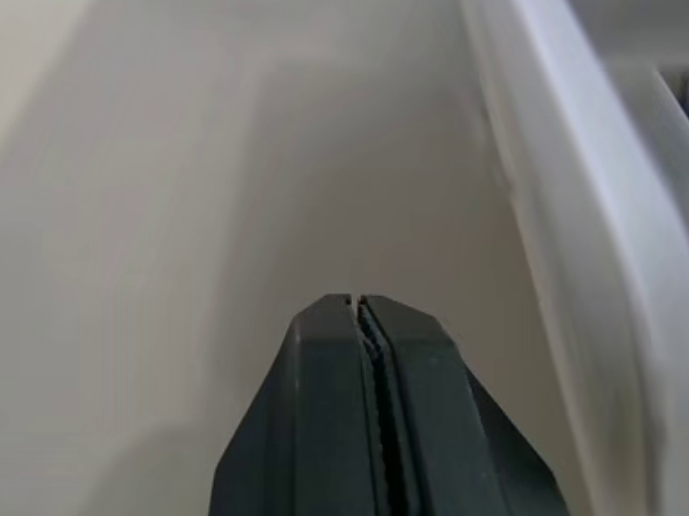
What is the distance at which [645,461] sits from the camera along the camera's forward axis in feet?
0.263

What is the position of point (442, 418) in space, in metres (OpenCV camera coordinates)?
(0.009, 0.015, 0.067)

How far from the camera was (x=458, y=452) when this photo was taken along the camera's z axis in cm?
6.5

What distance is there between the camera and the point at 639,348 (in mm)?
82

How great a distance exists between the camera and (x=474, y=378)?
0.074 m

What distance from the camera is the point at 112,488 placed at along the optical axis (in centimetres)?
13.5

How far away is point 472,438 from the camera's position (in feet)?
0.217

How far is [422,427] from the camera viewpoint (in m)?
0.066

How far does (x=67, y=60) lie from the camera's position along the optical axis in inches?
10.36

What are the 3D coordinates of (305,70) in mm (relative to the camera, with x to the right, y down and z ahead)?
(-14, -67, 255)

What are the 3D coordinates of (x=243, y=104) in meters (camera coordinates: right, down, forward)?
(-0.034, -0.052, 0.239)

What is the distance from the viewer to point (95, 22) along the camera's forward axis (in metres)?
0.285
